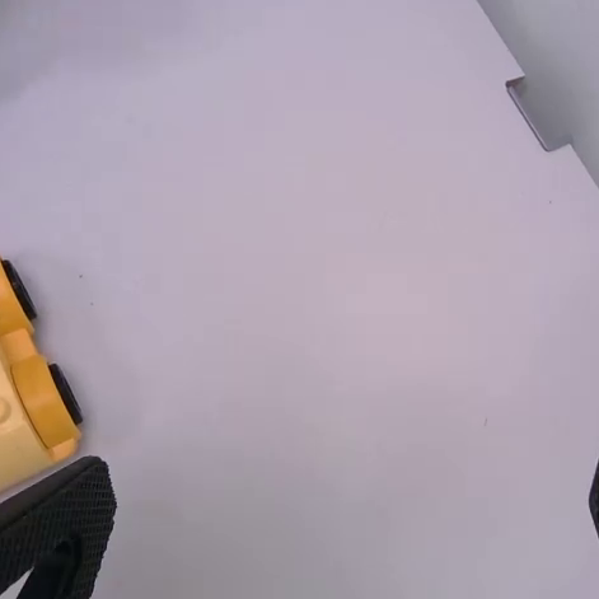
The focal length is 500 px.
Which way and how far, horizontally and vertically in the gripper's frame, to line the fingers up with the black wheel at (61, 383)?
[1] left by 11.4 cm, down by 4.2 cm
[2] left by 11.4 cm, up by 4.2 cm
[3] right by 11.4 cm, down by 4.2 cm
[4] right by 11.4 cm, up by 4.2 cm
1
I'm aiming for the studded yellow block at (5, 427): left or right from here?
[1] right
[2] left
2
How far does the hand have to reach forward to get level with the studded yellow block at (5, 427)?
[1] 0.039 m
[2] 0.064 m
2
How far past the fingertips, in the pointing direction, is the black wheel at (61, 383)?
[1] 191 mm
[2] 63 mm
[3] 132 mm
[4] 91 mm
4
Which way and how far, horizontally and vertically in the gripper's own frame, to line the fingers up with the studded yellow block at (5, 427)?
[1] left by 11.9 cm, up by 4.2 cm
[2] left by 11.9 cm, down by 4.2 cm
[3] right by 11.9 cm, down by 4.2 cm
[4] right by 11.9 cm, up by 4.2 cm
2
